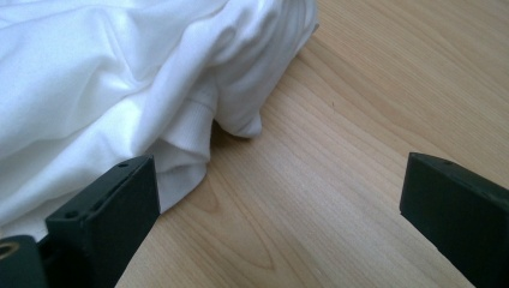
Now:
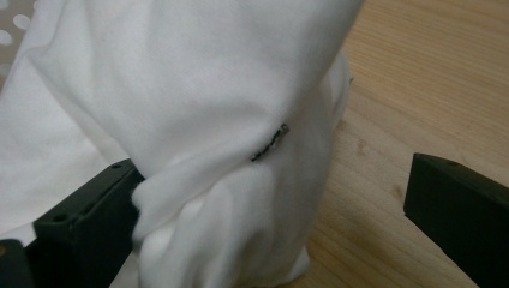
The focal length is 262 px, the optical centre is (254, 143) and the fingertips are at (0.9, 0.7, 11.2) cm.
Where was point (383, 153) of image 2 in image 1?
[335, 88]
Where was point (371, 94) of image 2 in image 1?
[327, 46]
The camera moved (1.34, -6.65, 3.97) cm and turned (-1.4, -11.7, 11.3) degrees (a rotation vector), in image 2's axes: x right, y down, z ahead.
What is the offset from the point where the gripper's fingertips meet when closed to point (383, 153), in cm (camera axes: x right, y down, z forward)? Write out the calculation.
Match in image 1: (335, 88)
Lens distortion: small
With the camera's turn undone = (335, 88) rotated by (1.4, 11.7, -11.3) degrees = (384, 54)
Shift in y = 54 − 153 = -99 px
Pixels from centre = 54 − 143 = -89 px
Depth = (focal length × move down − pixels from centre × move ahead) ÷ shift = (262 × (-6.65) − (-89) × 3.97) ÷ (-99) = (-1742.3 − (-353.33)) ÷ (-99) = -1388.97 ÷ (-99) = 14.0 cm
Right of the camera = (x − centre x) × depth ÷ focal length = (383 − 254) × 14.0 ÷ 262 = 6.9 cm
Down from the camera = (y − centre y) × depth ÷ focal length = (153 − 143) × 14.0 ÷ 262 = 0.5 cm
From the fingertips = (right, down, depth) − fingertips = (6.9, 0.5, 14.0) − (0.9, 0.7, 11.2) = (6.0, -0.2, 2.8) cm
If I closed now, would that point be between the fingertips? no
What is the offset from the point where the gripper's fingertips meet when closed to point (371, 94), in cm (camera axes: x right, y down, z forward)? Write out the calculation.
Match in image 1: (327, 46)
Lens distortion: small
With the camera's turn undone = (327, 46) rotated by (1.4, 11.7, -11.3) degrees = (366, 12)
Shift in y = 12 − 94 = -82 px
Pixels from centre = 12 − 143 = -131 px
Depth = (focal length × move down − pixels from centre × move ahead) ÷ shift = (262 × (-6.65) − (-131) × 3.97) ÷ (-82) = (-1742.3 − (-520.07)) ÷ (-82) = -1222.23 ÷ (-82) = 14.9 cm
Right of the camera = (x − centre x) × depth ÷ focal length = (371 − 254) × 14.9 ÷ 262 = 6.7 cm
Down from the camera = (y − centre y) × depth ÷ focal length = (94 − 143) × 14.9 ÷ 262 = -2.8 cm
From the fingertips = (right, down, depth) − fingertips = (6.7, -2.8, 14.9) − (0.9, 0.7, 11.2) = (5.8, -3.5, 3.7) cm
If I closed now, would that point be between the fingertips? no
